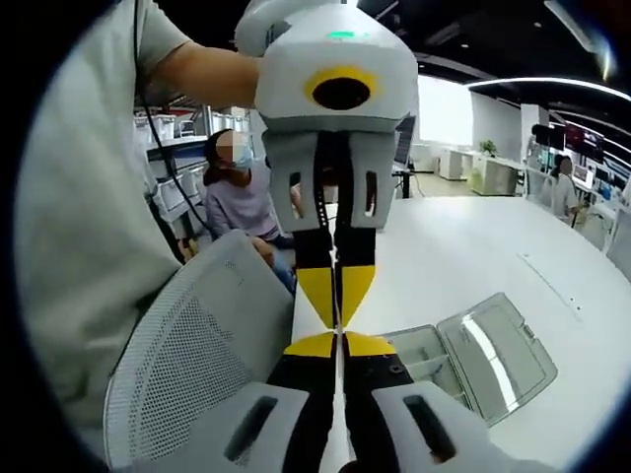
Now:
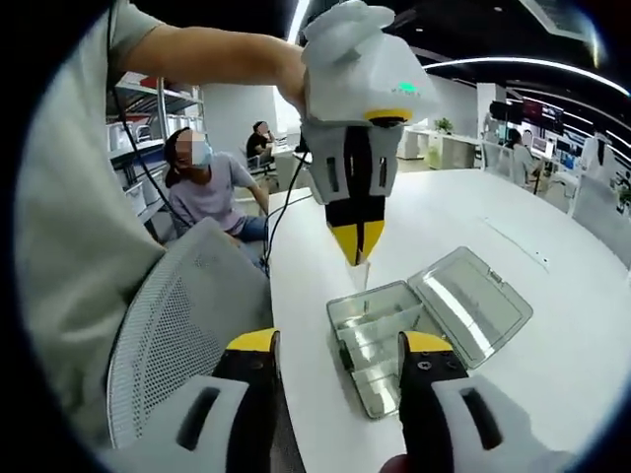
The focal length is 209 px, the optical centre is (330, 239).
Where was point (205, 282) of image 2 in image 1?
[224, 297]
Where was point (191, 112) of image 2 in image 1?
[237, 112]
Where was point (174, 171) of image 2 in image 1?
[213, 171]
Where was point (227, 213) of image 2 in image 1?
[263, 218]
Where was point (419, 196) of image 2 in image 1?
[460, 224]
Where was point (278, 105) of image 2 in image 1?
hidden
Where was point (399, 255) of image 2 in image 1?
[433, 291]
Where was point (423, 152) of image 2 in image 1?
[466, 173]
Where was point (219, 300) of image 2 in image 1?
[237, 316]
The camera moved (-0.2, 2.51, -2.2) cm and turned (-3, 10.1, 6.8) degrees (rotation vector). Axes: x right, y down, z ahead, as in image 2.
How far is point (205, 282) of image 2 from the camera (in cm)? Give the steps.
In image 1: (224, 297)
Lens distortion: too large to triangulate
Estimated depth ≈ 24.2 cm
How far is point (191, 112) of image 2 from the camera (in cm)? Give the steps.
In image 1: (237, 112)
Lens distortion: too large to triangulate
Estimated depth ≈ 223.3 cm
